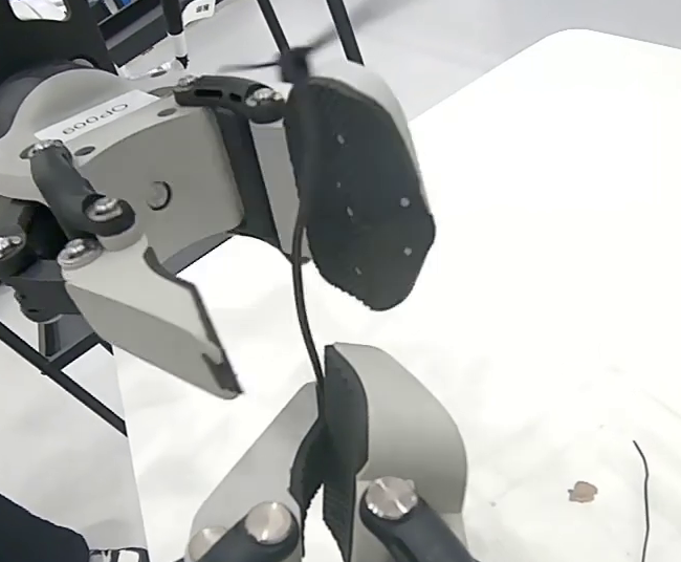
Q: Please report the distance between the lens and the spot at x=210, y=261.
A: Somewhere near 19.9 in.
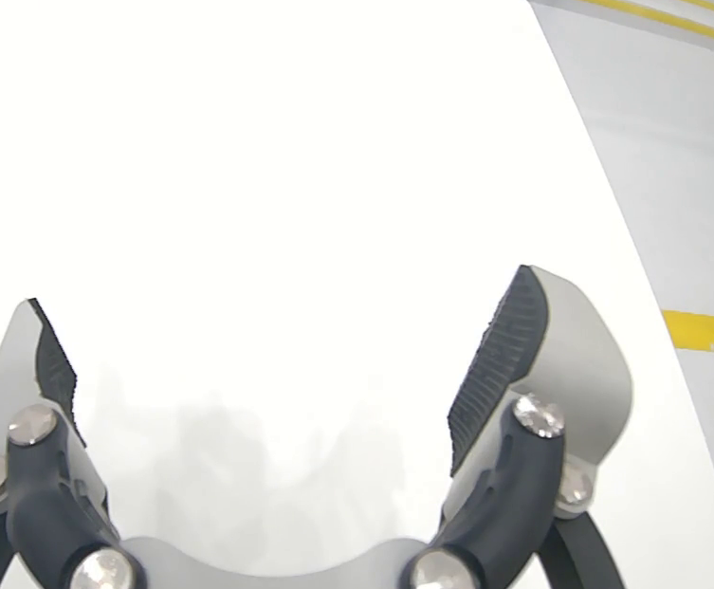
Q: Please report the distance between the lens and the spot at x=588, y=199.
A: Somewhere near 11.9 in.
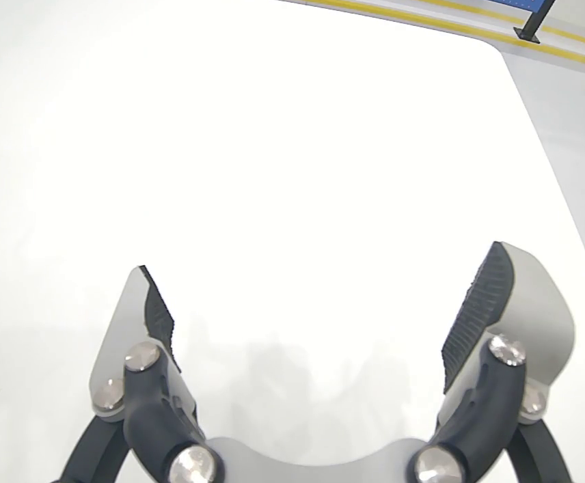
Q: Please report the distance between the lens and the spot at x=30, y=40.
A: Somewhere near 13.1 in.
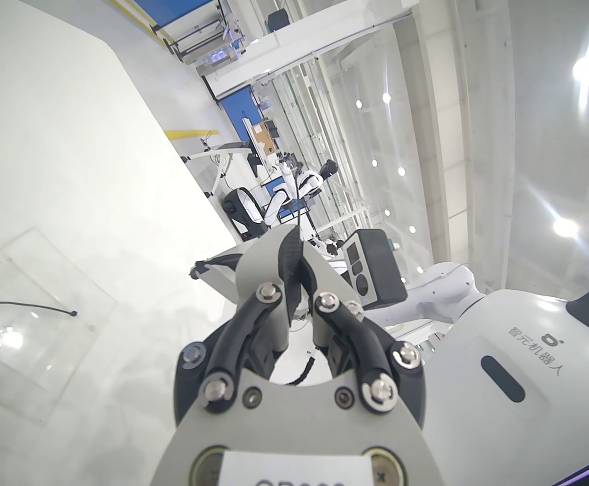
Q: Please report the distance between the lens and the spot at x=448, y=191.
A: Somewhere near 171.5 in.
